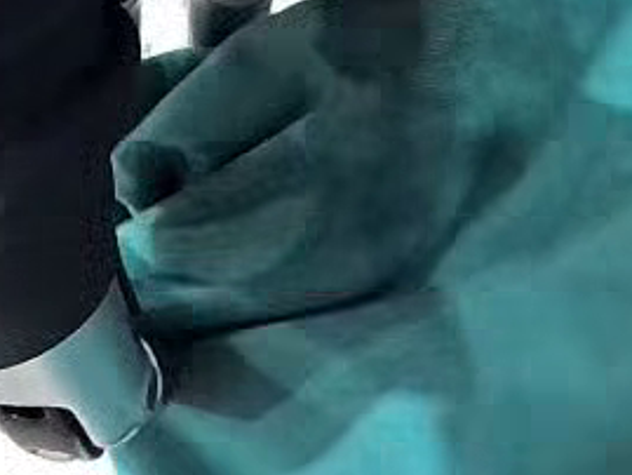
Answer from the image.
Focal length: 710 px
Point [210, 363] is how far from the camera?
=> About 10.7 centimeters from the camera.
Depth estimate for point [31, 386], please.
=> Close to 7.1 centimeters.
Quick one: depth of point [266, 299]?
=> Somewhere near 10.5 centimeters.
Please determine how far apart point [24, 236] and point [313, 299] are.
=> Around 5.5 centimeters, point to point.
